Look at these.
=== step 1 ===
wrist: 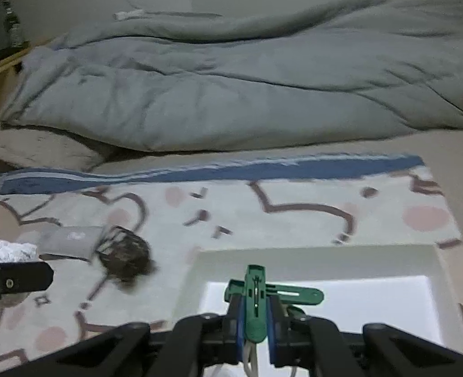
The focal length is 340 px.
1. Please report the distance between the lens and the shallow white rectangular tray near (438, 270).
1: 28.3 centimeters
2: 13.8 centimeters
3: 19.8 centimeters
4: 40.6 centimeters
1: 28.3 centimeters
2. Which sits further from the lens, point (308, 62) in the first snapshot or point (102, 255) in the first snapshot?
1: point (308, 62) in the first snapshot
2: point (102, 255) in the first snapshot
1: point (308, 62) in the first snapshot
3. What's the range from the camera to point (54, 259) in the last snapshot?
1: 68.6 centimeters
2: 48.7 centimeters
2: 48.7 centimeters
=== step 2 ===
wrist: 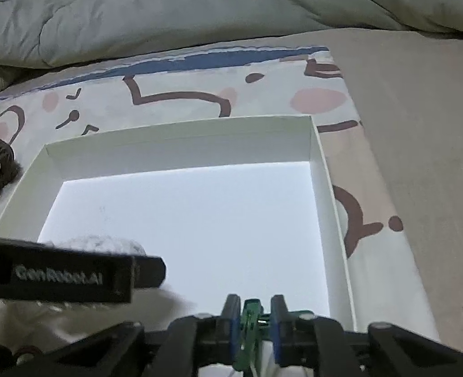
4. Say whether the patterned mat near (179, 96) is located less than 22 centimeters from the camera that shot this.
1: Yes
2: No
2: No
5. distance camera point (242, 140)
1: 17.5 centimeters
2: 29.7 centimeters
2: 29.7 centimeters
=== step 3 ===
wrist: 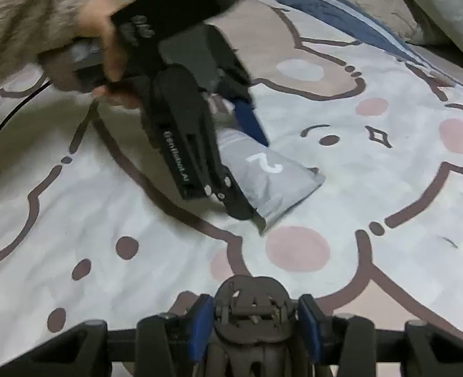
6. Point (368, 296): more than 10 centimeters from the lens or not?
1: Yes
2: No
1: Yes
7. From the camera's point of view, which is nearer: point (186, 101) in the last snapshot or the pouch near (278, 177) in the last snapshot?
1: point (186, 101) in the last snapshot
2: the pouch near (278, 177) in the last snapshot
1: point (186, 101) in the last snapshot
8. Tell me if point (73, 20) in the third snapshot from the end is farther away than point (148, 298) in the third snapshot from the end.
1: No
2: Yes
2: Yes
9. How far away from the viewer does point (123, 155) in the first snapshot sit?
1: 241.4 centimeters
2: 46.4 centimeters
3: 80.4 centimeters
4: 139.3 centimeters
3: 80.4 centimeters
